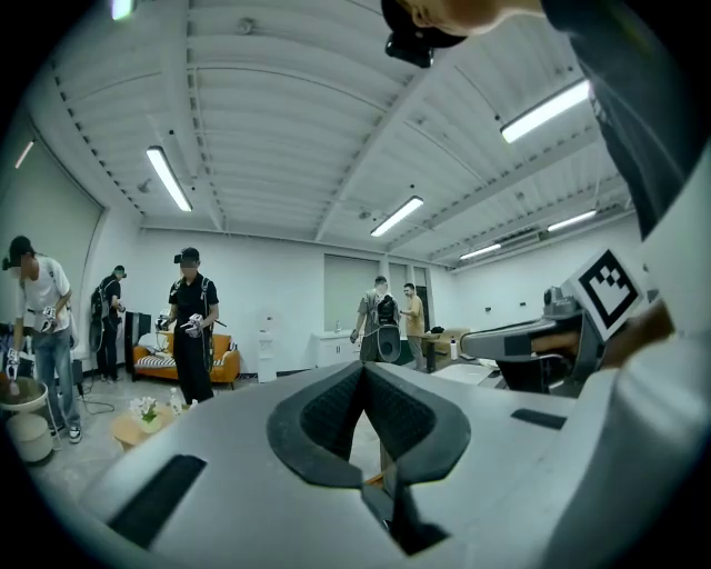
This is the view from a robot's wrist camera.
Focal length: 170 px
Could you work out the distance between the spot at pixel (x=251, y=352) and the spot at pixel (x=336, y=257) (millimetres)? 2587 millimetres
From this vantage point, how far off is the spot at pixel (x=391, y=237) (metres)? 3.803 metres
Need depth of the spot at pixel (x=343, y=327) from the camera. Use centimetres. 350.9 centimetres
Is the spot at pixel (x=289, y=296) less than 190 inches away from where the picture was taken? yes
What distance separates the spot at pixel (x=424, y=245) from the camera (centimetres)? 420.7 centimetres
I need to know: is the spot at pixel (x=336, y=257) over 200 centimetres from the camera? yes
